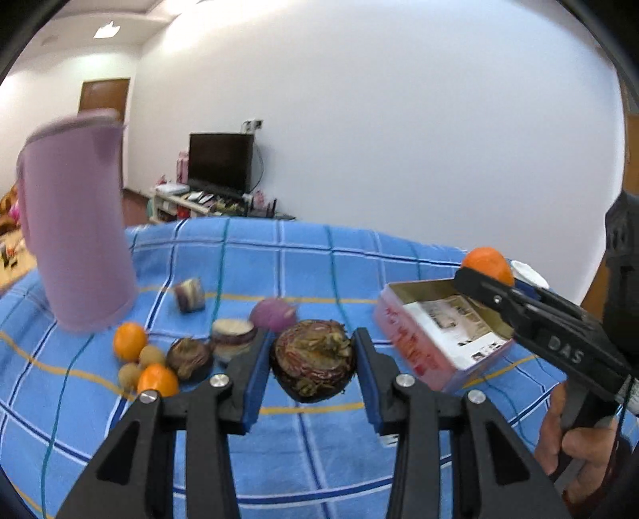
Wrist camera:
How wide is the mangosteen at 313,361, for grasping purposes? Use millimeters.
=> 37
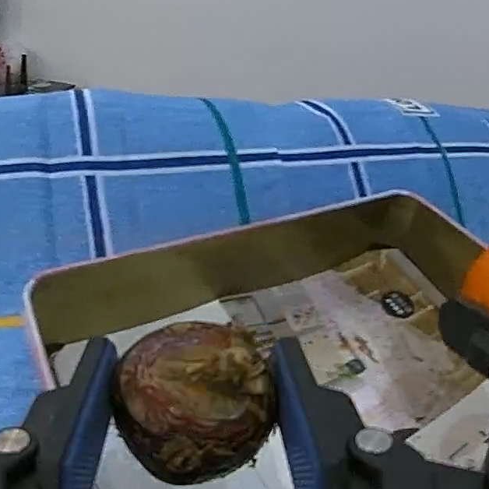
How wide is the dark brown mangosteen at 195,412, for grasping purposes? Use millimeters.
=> 37
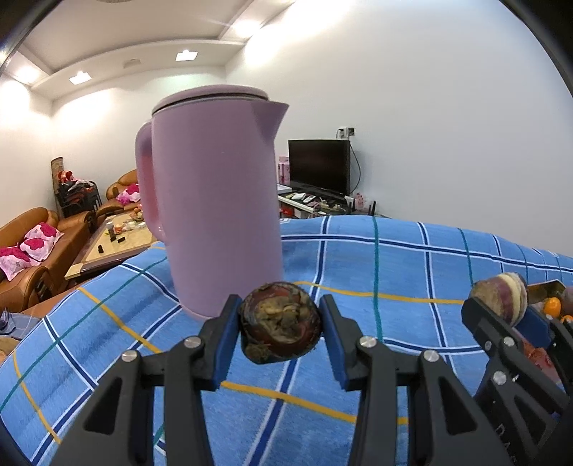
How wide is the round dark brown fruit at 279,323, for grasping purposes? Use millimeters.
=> 40
